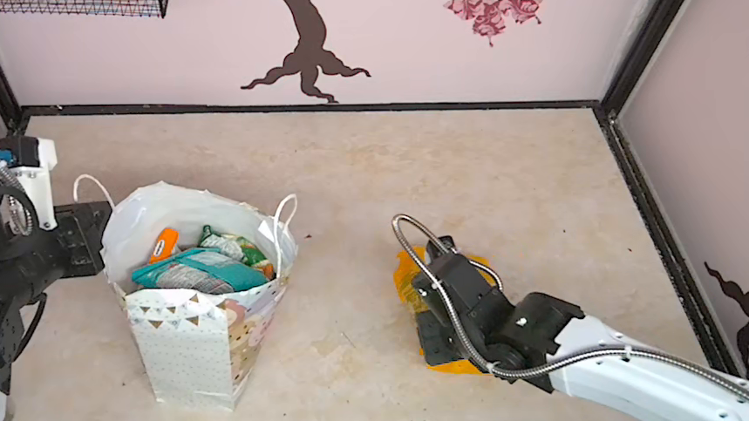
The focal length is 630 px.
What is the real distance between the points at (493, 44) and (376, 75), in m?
0.226
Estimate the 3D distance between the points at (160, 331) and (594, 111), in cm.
96.5
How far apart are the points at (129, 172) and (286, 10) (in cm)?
40.3
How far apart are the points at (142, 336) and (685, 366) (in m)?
0.544
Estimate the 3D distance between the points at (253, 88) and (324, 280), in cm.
42.7
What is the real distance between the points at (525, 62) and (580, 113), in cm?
15.8
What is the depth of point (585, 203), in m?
1.099
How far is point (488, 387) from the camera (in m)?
0.886
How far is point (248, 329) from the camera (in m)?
0.749
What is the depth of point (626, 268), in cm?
102.1
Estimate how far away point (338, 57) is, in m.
1.211
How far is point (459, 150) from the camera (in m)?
1.173
